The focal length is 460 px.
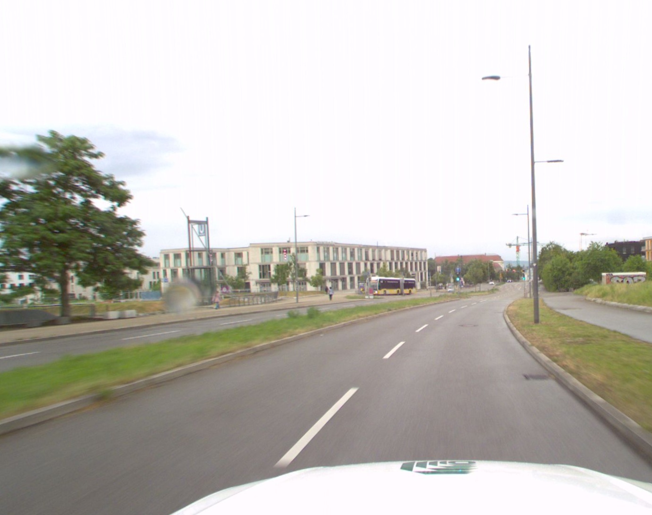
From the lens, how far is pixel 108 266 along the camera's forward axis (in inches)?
1326

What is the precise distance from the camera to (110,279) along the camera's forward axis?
1216 inches

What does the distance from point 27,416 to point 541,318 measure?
1695cm

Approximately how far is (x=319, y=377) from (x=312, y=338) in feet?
21.2

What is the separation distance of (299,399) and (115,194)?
93.2ft

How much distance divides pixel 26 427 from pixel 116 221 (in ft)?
92.6

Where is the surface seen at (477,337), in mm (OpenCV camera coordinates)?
(4730, 2444, 13462)

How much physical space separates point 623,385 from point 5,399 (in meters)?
8.20

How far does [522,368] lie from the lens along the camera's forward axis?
7.98 m

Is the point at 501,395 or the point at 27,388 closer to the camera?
the point at 501,395

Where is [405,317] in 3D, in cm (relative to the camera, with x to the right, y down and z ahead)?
(432, 311, 2374)

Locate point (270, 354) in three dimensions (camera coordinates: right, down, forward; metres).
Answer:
(-1.15, 2.27, 11.20)

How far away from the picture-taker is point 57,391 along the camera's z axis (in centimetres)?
721

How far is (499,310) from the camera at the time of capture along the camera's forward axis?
27.7m

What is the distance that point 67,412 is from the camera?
6.49 m

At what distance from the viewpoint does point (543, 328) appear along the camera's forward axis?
13.4 meters

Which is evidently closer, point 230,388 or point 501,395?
point 501,395

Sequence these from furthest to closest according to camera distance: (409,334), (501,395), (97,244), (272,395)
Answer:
(97,244), (409,334), (272,395), (501,395)

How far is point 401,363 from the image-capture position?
9.17 metres

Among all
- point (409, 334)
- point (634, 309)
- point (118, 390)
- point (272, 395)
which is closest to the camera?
point (272, 395)

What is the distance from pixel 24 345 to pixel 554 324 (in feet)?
58.1

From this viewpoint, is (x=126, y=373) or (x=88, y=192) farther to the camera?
(x=88, y=192)

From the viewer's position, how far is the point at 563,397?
232 inches
